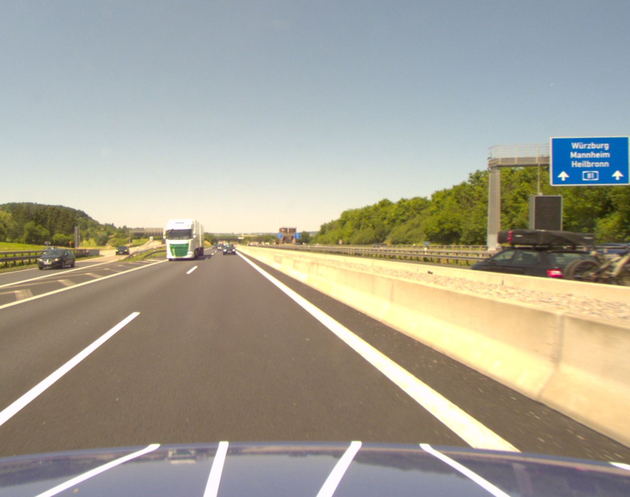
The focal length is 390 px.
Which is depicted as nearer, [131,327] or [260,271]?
[131,327]

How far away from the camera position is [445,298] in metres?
7.51

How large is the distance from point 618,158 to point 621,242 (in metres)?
28.7

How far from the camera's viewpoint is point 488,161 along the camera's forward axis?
1302 inches

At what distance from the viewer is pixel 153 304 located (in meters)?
10.1

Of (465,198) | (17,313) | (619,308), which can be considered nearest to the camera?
(619,308)

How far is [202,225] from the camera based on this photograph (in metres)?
45.9

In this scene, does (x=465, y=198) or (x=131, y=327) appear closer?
(x=131, y=327)

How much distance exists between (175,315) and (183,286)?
19.4 ft

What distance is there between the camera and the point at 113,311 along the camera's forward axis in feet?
29.6

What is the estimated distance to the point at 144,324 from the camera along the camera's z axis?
7.63 metres

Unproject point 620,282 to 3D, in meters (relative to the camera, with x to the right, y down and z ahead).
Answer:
(5.95, 0.70, 9.72)

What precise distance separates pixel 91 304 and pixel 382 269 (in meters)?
9.67

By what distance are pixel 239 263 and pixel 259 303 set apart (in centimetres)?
1877

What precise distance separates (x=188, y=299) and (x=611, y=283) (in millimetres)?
9818

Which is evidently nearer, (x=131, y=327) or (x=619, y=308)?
(x=619, y=308)

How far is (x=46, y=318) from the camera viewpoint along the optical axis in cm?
801

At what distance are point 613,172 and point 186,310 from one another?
3475 cm

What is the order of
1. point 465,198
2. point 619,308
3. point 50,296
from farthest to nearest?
1. point 465,198
2. point 50,296
3. point 619,308

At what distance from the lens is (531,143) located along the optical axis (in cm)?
3266

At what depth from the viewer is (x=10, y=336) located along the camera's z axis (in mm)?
6275

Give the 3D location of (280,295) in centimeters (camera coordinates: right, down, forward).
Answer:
(-119, 144, 1209)

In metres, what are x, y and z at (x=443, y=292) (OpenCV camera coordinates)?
(2.30, 0.86, 8.36)
